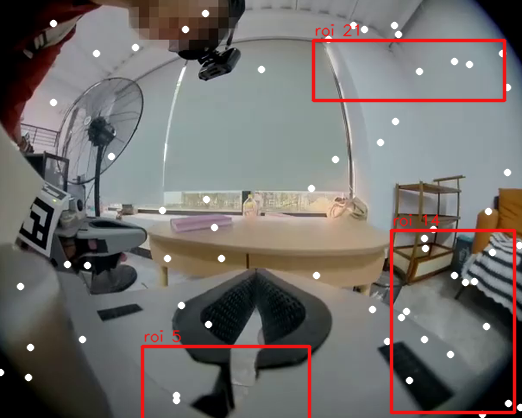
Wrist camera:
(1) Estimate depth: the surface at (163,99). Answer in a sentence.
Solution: Along the camera's viewing axis, the surface at (163,99) is 39.8 inches out.
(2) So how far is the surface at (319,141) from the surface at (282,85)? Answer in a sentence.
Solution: A string stretched from the surface at (319,141) to the surface at (282,85) would measure 26.1 inches.
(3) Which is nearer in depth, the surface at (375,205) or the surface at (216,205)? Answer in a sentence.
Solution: Comparing the surface at (375,205) with the surface at (216,205), the nearer to the camera is the surface at (375,205).
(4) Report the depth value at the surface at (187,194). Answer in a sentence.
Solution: From where the picture was taken, the surface at (187,194) is about 47.5 inches away.
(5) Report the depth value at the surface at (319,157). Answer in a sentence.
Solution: The estimated depth of the surface at (319,157) from the camera is 38.7 inches.
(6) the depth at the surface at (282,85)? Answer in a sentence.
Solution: Seen from the camera, the surface at (282,85) lies at a depth of 36.6 inches.
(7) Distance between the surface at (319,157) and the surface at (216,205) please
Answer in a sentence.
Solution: A string stretched from the surface at (319,157) to the surface at (216,205) would measure 40.2 inches.
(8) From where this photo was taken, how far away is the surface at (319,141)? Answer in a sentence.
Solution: From where the picture was taken, the surface at (319,141) is about 38.1 inches away.
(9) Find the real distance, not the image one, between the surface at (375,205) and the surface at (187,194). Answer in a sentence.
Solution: Measured point to point, the surface at (375,205) and the surface at (187,194) are 65.2 inches apart.
